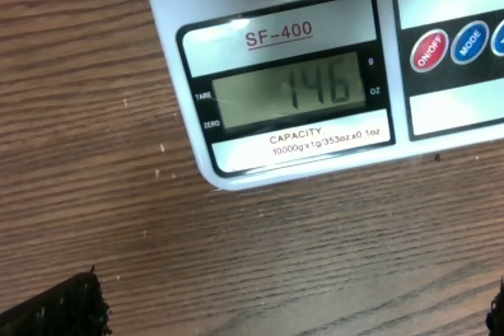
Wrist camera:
The actual length of the display seen at [311, 87] is close to 5.1 centimeters.
Side to side, the width of the display seen at [311, 87] is about 1.8 centimeters.
From the viewpoint of this photo, the scale seen at [376, 42] is 14.2 centimeters away.
